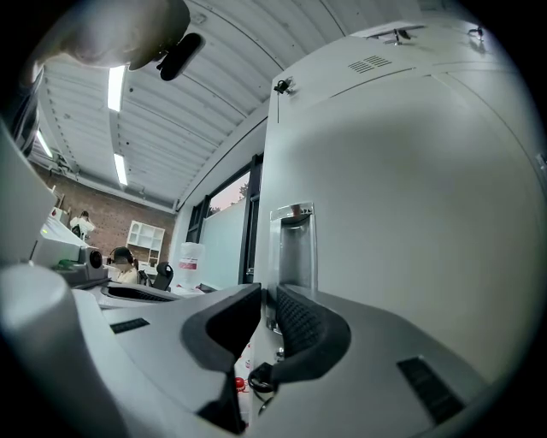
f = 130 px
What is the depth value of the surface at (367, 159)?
10.2 centimetres.

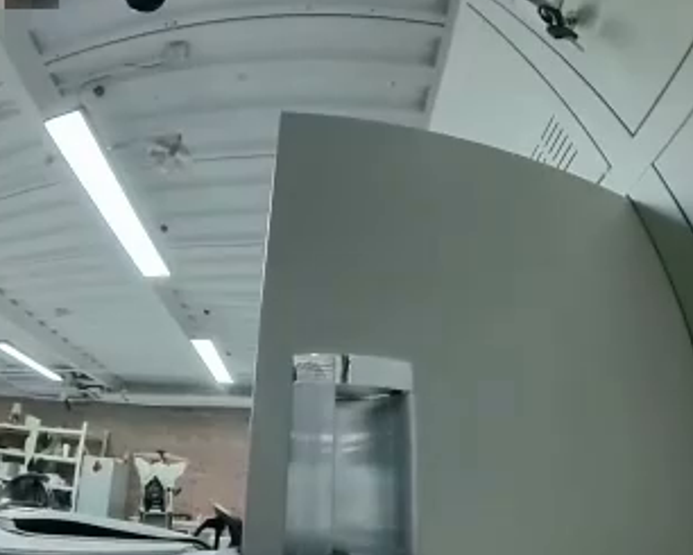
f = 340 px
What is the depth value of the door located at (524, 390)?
11.2 centimetres.

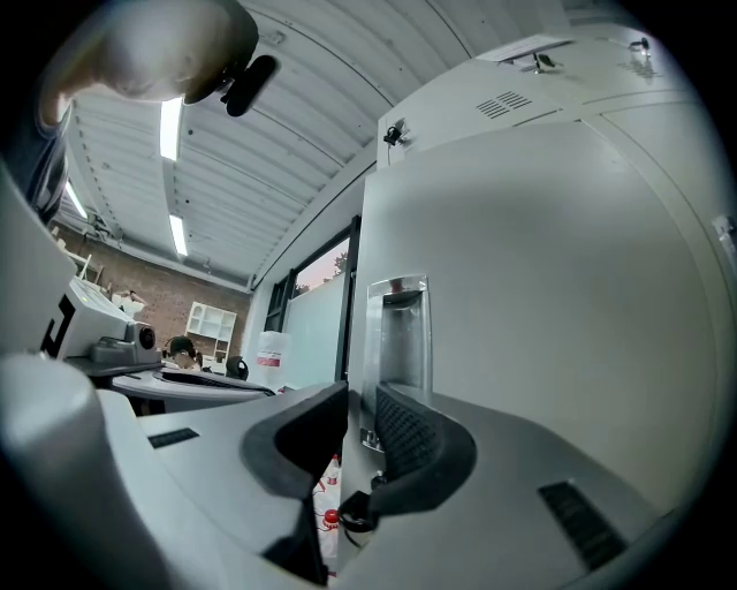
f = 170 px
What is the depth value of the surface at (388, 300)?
11.8 centimetres.

